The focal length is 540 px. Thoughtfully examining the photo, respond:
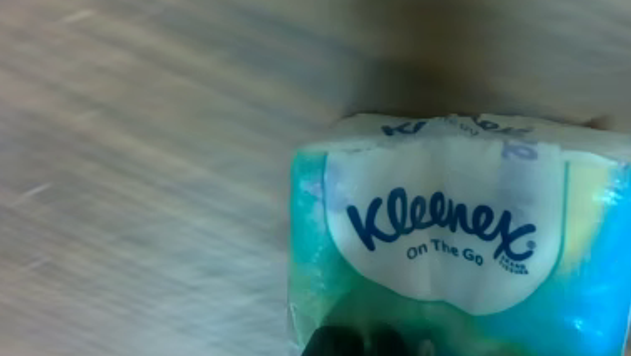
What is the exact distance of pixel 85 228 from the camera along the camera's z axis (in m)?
0.118

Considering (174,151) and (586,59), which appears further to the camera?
(174,151)

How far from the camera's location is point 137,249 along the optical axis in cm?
11.7

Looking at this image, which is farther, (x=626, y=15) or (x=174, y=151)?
(x=174, y=151)

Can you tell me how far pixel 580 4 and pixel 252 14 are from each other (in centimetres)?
5.6

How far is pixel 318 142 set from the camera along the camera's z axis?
9.4 centimetres

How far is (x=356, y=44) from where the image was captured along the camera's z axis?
0.310 ft

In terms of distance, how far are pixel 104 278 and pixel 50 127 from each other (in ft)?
0.109

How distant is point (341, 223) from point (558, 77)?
45 mm

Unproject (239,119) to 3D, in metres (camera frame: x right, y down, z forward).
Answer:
(-0.014, -0.011, 0.103)

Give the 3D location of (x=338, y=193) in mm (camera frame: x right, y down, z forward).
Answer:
(4, 2, 88)

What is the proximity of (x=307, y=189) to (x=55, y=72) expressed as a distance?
5.6cm

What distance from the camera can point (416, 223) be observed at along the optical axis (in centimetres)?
8.5

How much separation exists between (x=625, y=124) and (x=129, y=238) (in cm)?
9.8

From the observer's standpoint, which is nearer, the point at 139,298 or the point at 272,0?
the point at 272,0

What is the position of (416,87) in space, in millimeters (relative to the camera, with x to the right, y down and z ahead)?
(18, -16, 95)

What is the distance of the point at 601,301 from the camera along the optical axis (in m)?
0.082

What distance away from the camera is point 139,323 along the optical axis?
12.3 cm

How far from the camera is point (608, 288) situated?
0.082 meters

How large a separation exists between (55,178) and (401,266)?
0.074 m

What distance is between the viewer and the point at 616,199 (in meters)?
0.079
